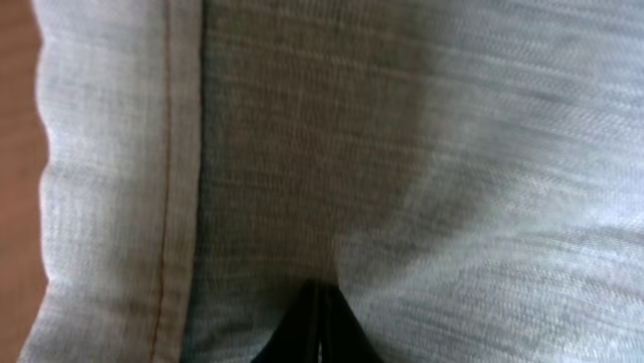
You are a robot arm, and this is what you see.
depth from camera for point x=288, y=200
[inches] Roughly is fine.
3
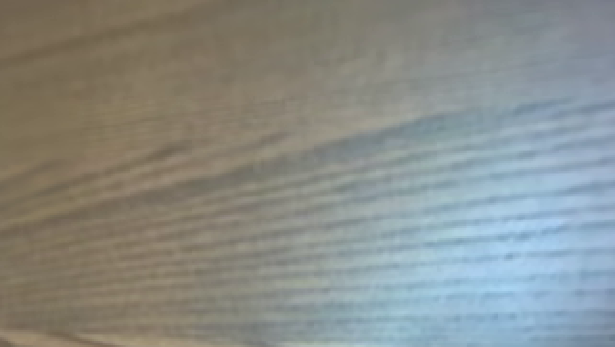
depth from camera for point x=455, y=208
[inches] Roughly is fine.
13
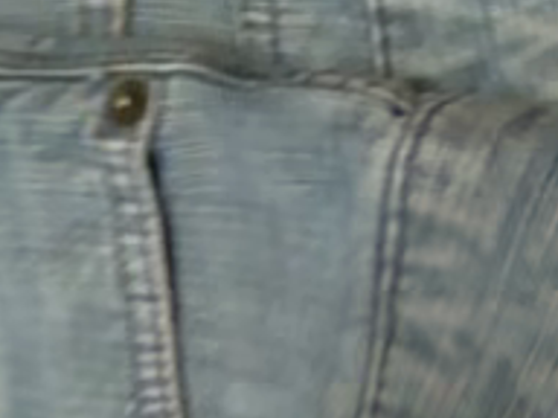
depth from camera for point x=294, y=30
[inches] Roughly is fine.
8
